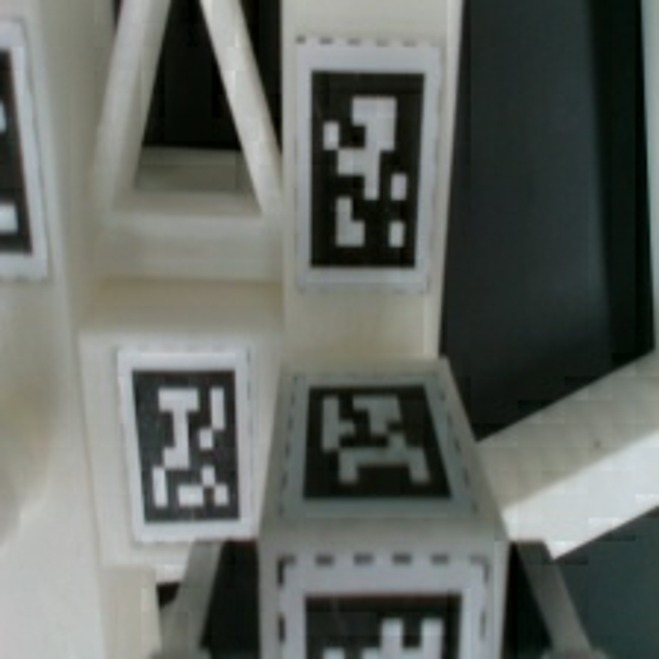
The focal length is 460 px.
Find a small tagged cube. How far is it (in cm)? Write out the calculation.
Position in the image: (186, 425)
Opposite edges: (128, 447), (251, 440)
Size in pixels = √((251 − 128)² + (447 − 440)²) = 123 px
Physical size ≈ 2.7 cm
Depth = focal length × physical size / size in pixels = 460 × 2.7 / 123 = 10.1 cm
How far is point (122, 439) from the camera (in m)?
0.104
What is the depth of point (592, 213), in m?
0.186
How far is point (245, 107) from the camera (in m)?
0.104
